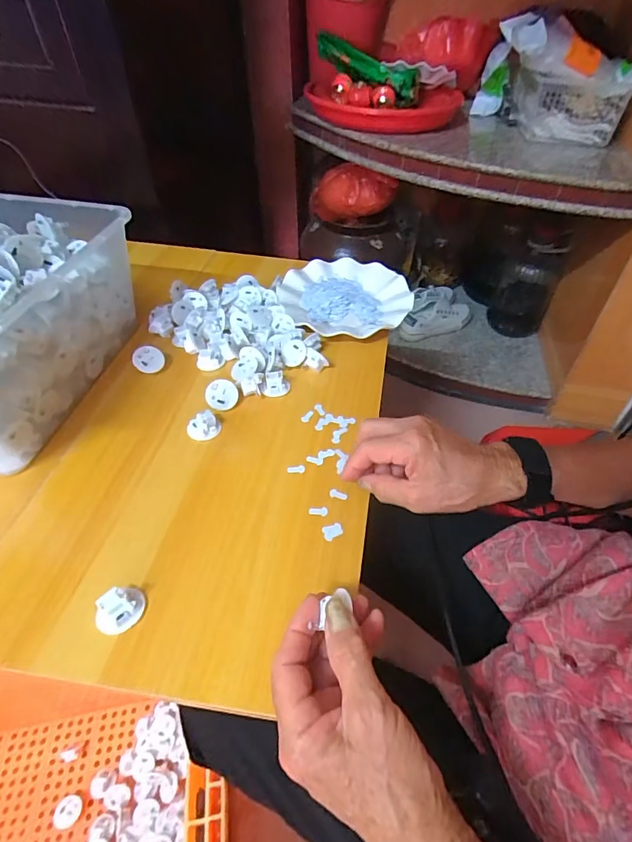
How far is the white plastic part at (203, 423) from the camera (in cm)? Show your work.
Edge pixels: (191, 439), (216, 415)
Real span ≈ 3.5 cm
Span in pixels = √((216 - 191)² + (439 - 415)²) = 35 px
Focal length ≈ 440 px
Distance = focal length × real span / span in pixels = 440 × 3.5 / 35 = 44.0 cm
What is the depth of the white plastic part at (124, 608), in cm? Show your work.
Edge pixels: (95, 606), (146, 606)
Real span ≈ 3.8 cm
Span in pixels = 146 - 95 = 51 px
Distance = focal length × real span / span in pixels = 440 × 3.8 / 51 = 32.8 cm
